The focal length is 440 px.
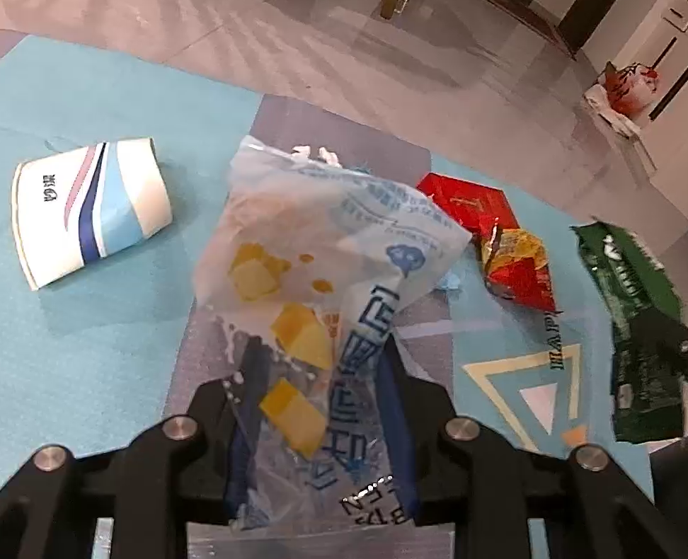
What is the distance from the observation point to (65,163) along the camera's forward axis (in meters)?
0.201

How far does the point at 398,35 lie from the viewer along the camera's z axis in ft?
4.672

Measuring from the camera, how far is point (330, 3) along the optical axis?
4.502ft

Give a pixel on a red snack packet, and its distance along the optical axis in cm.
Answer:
[477,202], 36.7 cm

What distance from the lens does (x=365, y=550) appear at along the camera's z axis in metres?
0.200

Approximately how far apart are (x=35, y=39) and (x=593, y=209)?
1516 millimetres

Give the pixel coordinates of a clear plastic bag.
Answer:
(328, 264)

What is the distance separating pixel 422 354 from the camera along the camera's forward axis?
281mm

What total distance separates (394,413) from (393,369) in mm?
14

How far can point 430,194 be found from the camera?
357mm

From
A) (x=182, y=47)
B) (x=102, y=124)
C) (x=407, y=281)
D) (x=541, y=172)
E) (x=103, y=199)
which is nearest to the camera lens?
(x=407, y=281)

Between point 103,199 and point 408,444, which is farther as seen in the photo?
point 103,199

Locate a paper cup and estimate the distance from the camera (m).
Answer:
(91, 209), 0.192 m

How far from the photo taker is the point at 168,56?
0.857 meters

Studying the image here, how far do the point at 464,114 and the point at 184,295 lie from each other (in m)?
1.222

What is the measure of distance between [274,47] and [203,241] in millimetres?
982

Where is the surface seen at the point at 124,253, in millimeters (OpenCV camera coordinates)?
(-128, -13, 231)

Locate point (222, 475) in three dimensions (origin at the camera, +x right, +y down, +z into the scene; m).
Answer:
(-0.021, 0.036, 0.071)

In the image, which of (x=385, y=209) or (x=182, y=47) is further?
(x=182, y=47)

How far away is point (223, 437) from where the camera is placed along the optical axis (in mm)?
80
